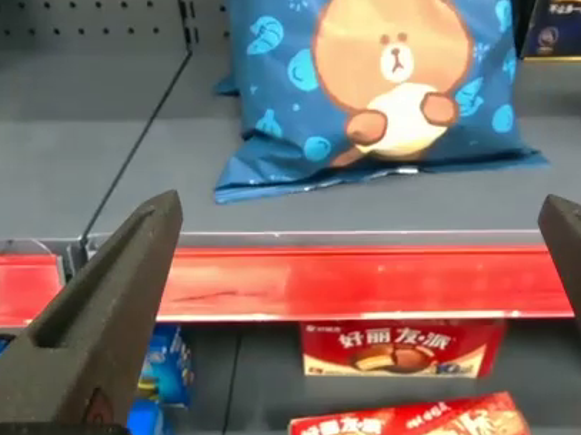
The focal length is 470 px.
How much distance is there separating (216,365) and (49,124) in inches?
15.12

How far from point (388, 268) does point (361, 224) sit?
2.7cm

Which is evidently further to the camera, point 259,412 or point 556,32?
point 259,412

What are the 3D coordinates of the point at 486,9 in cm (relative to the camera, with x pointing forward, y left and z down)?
(23.5, -10.2, -10.9)

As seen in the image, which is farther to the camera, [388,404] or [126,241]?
[388,404]

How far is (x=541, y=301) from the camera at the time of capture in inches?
9.19

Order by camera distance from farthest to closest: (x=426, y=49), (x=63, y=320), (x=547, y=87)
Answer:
(x=547, y=87)
(x=426, y=49)
(x=63, y=320)

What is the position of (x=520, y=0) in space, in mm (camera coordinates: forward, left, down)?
(392, -201, -190)

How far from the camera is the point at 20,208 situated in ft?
0.905

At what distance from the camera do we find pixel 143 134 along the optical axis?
0.336m

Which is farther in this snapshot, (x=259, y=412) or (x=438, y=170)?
(x=259, y=412)

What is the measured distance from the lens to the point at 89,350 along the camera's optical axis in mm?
77

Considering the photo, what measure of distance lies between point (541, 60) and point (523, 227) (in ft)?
0.822

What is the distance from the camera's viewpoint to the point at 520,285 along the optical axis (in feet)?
0.763

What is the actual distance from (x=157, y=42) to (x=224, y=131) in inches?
7.26

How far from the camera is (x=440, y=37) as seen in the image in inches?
9.14

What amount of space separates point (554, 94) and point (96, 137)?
1.129ft

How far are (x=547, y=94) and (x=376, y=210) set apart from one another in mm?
207

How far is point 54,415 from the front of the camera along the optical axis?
6.7 centimetres

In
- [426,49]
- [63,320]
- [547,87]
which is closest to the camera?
[63,320]

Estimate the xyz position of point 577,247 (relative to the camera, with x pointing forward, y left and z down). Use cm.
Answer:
(10.1, -6.5, 0.7)

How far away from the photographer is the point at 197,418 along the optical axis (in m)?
0.572

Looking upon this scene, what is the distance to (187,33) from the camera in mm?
455
